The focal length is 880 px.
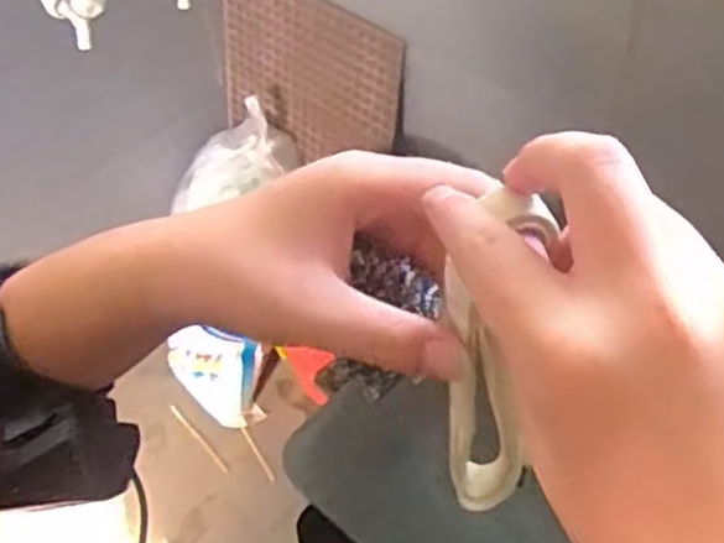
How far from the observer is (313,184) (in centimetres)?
30.0

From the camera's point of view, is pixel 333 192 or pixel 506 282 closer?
pixel 506 282

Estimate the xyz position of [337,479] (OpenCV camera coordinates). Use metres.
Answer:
(-0.030, 0.251, 1.075)

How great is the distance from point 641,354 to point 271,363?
4.998ft

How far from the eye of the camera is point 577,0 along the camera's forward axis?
1192 millimetres

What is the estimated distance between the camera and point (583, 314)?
0.663ft

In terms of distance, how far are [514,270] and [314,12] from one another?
1.48 m

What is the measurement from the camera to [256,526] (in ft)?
5.11

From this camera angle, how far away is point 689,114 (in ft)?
4.01

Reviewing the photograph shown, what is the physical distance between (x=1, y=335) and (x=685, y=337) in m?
0.26

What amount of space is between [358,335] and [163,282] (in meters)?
0.08

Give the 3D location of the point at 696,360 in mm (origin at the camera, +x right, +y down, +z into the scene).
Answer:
(74, 20, 195)

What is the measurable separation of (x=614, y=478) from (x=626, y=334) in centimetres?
3.9

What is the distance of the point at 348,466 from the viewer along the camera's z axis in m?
1.09

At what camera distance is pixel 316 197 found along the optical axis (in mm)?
298

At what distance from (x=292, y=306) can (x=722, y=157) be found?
109.7 centimetres

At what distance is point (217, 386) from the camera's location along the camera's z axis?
5.560ft

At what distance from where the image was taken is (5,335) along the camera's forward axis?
347 millimetres

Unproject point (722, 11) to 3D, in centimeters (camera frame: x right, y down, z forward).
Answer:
(45.9, -33.1, 110.5)
